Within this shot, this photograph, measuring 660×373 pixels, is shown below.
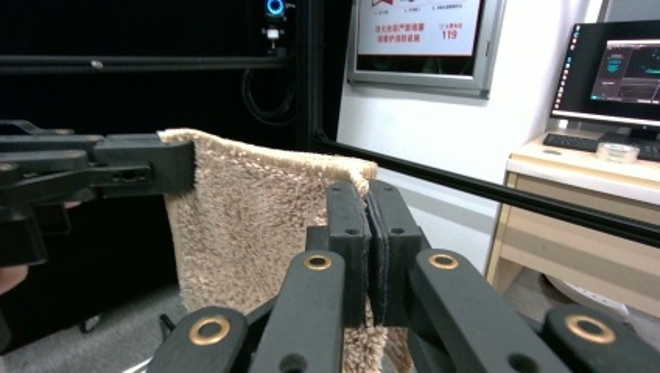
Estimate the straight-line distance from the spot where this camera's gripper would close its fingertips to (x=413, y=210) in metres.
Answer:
1.433

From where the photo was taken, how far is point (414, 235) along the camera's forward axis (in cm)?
8.0

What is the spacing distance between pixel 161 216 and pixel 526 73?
145.4cm

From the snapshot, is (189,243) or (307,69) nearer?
(189,243)

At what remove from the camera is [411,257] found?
0.264 feet

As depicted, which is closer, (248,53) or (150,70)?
(150,70)

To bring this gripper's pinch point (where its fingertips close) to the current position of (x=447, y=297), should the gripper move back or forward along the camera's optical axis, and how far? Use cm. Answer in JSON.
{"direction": "back", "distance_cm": 5.3}

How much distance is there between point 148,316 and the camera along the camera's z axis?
1.464 m

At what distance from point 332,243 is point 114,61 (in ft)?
3.573

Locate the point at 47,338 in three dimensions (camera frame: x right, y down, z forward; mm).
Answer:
(-1117, 603, 1332)

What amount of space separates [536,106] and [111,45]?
1418 mm

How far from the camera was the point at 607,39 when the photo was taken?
3.969 ft

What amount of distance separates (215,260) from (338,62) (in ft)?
4.523

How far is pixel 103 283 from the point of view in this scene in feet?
4.354

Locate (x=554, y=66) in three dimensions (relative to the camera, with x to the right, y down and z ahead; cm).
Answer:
(85.5, -45.7, 127.2)

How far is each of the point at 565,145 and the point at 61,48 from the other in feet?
5.255

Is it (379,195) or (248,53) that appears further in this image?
(248,53)

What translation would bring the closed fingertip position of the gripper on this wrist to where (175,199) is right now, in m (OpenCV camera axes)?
(-0.089, 0.000, 0.062)

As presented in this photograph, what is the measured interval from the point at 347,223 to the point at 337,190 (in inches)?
0.86

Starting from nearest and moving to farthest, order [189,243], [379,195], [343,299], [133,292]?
[343,299] < [379,195] < [189,243] < [133,292]

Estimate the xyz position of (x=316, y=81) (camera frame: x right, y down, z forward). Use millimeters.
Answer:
(-49, -413, 1330)

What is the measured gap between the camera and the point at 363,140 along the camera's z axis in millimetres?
1549

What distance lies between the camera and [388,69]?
1366 millimetres

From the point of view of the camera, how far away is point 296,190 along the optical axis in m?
0.139

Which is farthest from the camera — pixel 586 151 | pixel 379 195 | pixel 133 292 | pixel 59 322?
pixel 133 292

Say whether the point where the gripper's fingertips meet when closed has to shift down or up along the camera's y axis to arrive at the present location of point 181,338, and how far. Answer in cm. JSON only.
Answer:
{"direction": "down", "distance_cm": 1.7}

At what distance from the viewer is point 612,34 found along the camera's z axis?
1.199 metres
